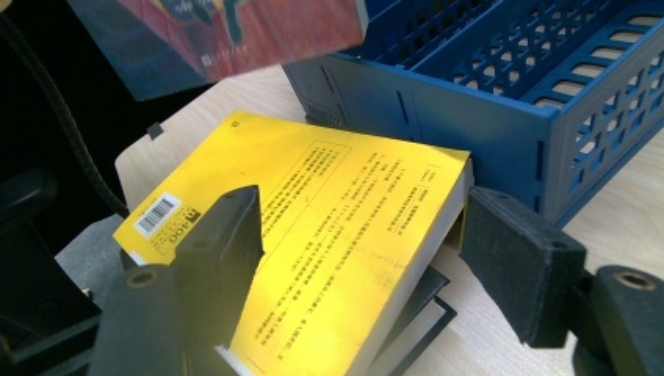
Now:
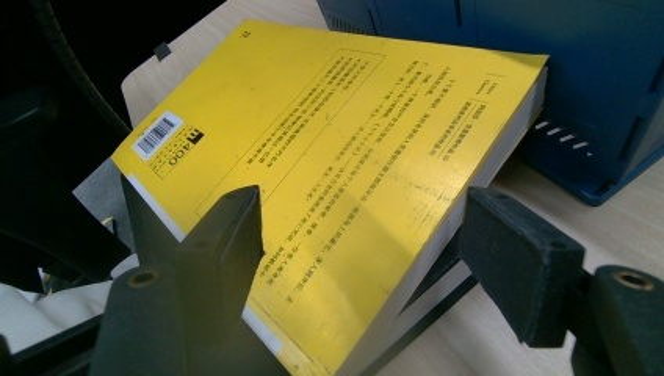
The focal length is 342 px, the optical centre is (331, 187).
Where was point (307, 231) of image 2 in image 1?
[293, 297]
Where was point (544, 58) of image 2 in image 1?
[467, 153]
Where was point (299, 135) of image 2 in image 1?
[284, 215]
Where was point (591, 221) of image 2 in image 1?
hidden
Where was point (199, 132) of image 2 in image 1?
[196, 212]
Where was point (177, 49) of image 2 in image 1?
[169, 128]
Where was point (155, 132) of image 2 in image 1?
[156, 212]
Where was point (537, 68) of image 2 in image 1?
[463, 161]
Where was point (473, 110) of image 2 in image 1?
[419, 194]
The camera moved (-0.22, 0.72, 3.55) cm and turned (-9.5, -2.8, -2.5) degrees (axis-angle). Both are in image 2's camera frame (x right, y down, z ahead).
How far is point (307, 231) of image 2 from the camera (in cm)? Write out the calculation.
Match in image 1: (293, 297)
Lens distortion: small
Corrected for the turn = (293, 297) rotated by (9.5, 2.8, 2.5) degrees = (308, 235)
Parallax in y = 235 − 231 = 4 px, too small to triangulate
Estimated depth ≈ 13.7 cm
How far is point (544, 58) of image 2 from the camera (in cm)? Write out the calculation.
Match in image 1: (467, 153)
Lens distortion: small
Corrected for the turn = (467, 153) rotated by (9.5, 2.8, 2.5) degrees = (494, 100)
Parallax in x = 494 − 544 = -50 px
Pixels from centre = 494 − 331 = 163 px
Depth = (focal length × move right − pixels from centre × move ahead) / parallax = (342 × (-0.22) − 163 × 3.55) / (-50) = (-75.24 − 578.65) / (-50) = -653.89 / (-50) = 13.1 cm
